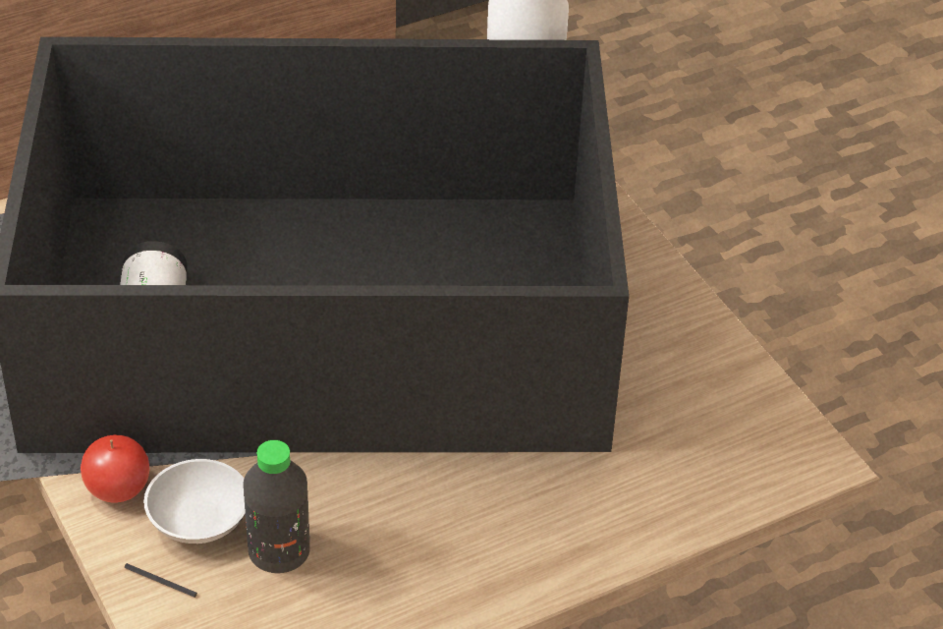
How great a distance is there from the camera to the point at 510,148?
2296 millimetres

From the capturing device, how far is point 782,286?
322.2 cm

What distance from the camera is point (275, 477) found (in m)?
1.88

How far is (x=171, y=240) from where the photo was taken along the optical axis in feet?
7.49

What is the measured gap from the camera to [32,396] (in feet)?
6.56

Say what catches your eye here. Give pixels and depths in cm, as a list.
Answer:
- bottle (276, 510): 189.1 cm

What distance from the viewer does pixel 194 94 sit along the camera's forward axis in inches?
87.82

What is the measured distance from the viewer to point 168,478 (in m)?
2.01

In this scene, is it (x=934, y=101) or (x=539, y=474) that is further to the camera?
(x=934, y=101)

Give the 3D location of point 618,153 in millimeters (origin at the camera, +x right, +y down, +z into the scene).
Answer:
(248, -271, 3444)

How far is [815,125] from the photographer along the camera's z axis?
351.4 cm

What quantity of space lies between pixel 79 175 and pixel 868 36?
1849 millimetres

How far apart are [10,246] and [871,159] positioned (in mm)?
1882

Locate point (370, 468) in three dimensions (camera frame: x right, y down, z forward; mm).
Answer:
(-101, 155, 2055)

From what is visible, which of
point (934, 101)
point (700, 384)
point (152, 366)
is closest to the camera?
point (152, 366)

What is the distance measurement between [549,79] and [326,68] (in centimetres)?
24.3

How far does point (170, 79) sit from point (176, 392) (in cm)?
39.7
